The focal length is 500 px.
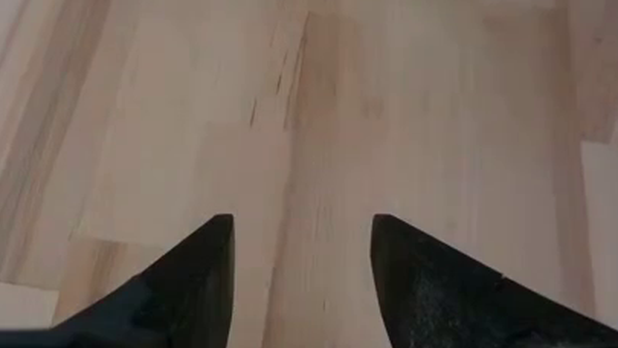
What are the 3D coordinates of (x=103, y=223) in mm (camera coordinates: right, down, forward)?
(-97, 23, 225)

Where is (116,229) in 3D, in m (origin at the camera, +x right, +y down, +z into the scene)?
(-0.090, 0.026, 0.224)

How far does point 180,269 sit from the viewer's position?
76mm

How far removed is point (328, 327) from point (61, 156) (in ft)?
0.497

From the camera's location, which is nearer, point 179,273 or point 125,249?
point 179,273

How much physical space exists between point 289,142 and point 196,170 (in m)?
0.047

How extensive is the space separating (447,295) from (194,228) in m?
0.168

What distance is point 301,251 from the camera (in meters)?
0.225

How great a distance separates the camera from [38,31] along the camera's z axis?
0.259 metres

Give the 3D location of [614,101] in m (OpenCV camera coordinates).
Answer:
(0.153, -0.037, 0.259)

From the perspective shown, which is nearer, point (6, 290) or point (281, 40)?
point (6, 290)

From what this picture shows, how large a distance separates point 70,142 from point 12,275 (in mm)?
68

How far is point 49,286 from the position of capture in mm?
214

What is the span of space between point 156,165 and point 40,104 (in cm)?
7.3

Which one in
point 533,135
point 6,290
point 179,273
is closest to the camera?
point 179,273

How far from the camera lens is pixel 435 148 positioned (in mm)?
246

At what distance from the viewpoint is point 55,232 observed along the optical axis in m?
0.222

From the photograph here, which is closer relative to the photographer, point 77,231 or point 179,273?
point 179,273

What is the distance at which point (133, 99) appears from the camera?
0.247 metres

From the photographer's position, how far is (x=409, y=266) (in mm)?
87

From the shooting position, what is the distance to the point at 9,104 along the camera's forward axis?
0.243m

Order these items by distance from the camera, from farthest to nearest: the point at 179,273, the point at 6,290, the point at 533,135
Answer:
the point at 533,135
the point at 6,290
the point at 179,273

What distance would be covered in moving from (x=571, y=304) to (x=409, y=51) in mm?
141
